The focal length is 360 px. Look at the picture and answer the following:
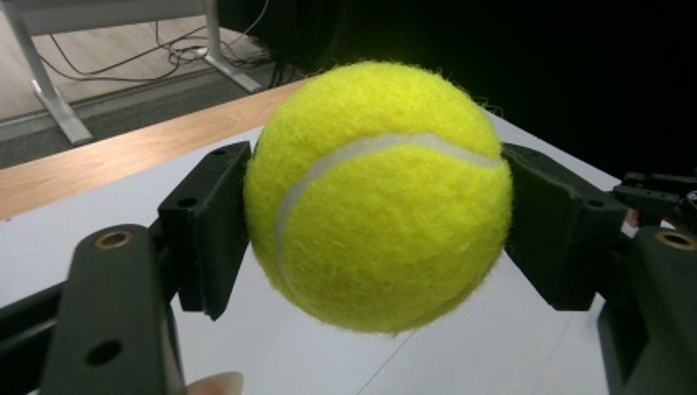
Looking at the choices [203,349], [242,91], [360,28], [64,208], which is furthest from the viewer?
[242,91]

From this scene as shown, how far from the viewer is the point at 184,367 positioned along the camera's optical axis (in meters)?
0.242

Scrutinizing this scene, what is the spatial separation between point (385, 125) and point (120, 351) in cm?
6.2

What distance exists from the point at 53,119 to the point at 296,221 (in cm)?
197.8

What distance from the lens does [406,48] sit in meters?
1.548

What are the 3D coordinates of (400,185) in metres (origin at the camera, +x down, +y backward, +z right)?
(-0.003, -0.075, 0.011)

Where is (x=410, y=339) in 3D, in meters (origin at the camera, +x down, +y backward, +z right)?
(0.114, -0.285, 0.049)

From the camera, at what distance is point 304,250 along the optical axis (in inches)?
3.19

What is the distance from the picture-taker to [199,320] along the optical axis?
26.7 cm

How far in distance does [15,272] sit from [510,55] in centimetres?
120.0

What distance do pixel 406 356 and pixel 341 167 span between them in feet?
0.788

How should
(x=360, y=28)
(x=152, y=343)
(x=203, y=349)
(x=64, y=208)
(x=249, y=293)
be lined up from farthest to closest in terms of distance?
(x=360, y=28) → (x=64, y=208) → (x=249, y=293) → (x=203, y=349) → (x=152, y=343)

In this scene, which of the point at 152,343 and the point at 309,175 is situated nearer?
the point at 152,343

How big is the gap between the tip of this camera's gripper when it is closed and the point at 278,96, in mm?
508

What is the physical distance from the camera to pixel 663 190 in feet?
1.128

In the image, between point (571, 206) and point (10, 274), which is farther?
point (10, 274)

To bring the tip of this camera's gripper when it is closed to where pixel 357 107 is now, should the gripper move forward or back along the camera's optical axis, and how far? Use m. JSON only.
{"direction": "back", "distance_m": 0.028}

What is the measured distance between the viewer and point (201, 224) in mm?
75

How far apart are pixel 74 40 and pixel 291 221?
9.026 feet

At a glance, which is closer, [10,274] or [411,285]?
[411,285]

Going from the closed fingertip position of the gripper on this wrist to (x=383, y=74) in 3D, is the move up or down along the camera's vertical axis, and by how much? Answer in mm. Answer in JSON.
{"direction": "up", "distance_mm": 25}

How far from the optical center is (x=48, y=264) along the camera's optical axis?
0.280m

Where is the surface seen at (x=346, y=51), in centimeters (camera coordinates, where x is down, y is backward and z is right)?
(-70.8, -172.9, -1.2)

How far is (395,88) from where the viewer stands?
8.2 centimetres

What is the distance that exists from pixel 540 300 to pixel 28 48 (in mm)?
1963

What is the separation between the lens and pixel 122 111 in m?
1.675

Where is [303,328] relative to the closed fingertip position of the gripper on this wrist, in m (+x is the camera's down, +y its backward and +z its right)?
(0.106, -0.169, -0.040)
